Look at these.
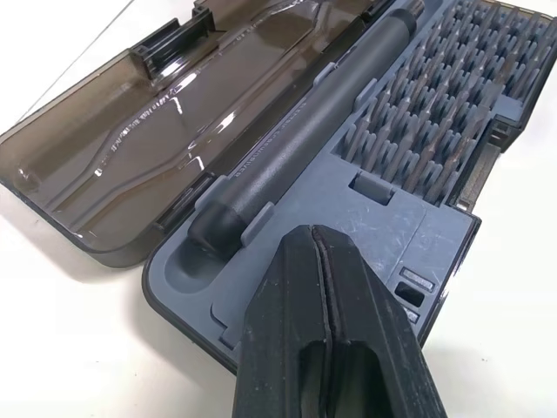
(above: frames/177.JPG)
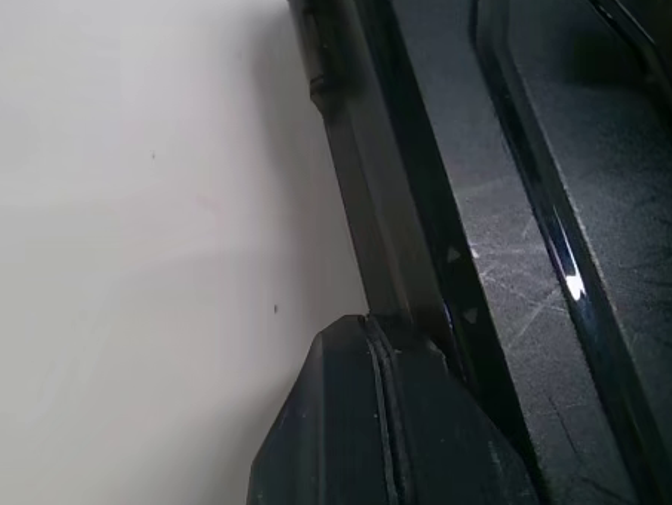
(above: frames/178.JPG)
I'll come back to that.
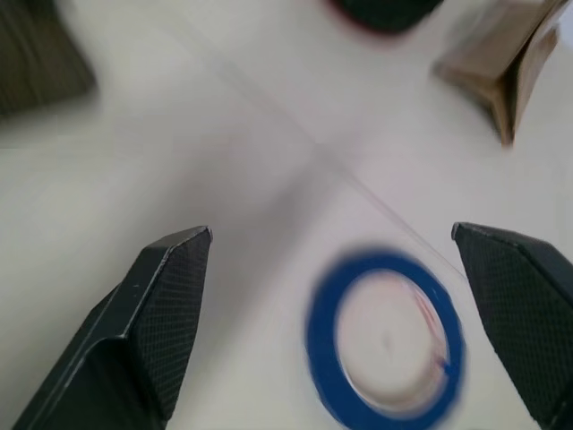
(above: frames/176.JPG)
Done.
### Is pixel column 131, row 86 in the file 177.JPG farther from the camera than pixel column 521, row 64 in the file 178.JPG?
Yes.

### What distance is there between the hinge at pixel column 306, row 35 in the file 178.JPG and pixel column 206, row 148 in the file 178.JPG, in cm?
3.0

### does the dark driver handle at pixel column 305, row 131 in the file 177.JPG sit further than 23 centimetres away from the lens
No.

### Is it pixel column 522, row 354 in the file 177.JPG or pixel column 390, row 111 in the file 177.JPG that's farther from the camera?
pixel column 390, row 111 in the file 177.JPG

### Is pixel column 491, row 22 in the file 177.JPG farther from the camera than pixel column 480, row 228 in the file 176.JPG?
Yes.

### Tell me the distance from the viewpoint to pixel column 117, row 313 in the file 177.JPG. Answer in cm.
11.8

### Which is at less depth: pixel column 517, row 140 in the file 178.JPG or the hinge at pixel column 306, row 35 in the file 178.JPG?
pixel column 517, row 140 in the file 178.JPG

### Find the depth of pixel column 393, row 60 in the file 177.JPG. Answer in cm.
14.5

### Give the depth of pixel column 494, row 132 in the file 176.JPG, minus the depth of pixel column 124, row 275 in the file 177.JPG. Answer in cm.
26.7

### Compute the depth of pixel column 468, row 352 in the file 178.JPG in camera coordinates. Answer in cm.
8.0

